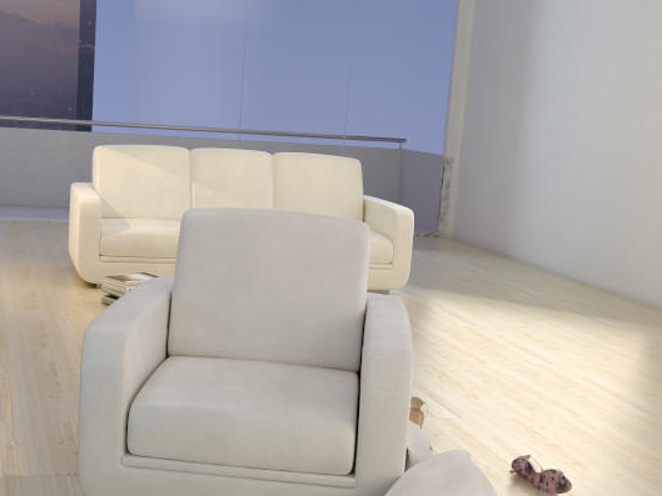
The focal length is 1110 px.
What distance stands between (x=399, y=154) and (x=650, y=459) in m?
6.63

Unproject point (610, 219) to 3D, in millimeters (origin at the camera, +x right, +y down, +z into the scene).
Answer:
(2007, -204, 8185)

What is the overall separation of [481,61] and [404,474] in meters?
7.73

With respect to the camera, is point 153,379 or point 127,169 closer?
point 153,379

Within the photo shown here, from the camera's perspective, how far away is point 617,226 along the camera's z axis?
809 centimetres

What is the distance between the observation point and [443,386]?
16.4 ft

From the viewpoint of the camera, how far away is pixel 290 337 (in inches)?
140

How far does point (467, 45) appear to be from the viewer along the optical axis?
10563mm

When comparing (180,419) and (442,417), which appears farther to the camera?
(442,417)

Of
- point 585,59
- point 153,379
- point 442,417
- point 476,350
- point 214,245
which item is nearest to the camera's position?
point 153,379

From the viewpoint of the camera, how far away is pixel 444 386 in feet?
16.4

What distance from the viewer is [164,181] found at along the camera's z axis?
24.0ft

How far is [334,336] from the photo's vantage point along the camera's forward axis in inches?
140

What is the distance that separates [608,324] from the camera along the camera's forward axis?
6.85 metres

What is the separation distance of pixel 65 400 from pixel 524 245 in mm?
5783

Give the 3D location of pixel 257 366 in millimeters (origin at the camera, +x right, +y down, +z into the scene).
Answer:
(-231, 372, 3452)

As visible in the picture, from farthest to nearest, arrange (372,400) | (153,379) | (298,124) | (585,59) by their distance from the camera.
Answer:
(298,124)
(585,59)
(153,379)
(372,400)

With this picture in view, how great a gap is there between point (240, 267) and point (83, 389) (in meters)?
0.75

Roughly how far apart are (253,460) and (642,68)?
5692 mm

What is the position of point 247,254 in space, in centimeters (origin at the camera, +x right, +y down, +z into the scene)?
(-27, 2, 359)

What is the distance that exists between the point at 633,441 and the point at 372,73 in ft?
21.3

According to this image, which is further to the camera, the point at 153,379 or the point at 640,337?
the point at 640,337

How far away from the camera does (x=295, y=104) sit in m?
10.2
